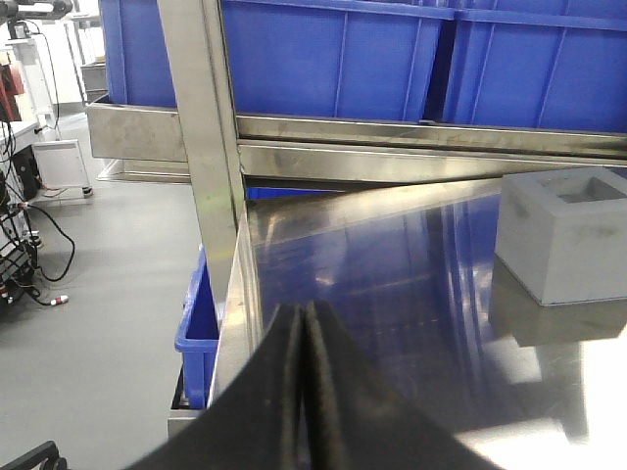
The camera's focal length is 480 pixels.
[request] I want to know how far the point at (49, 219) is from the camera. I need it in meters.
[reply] 2.374 meters
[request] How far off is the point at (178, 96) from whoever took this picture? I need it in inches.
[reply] 22.7 inches
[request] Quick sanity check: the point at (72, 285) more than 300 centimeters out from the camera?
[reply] no
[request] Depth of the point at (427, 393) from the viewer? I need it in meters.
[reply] 0.302 meters
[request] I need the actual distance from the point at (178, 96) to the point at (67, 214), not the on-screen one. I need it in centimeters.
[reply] 213.3 centimeters
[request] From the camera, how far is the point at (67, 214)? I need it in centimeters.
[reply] 244.0 centimeters
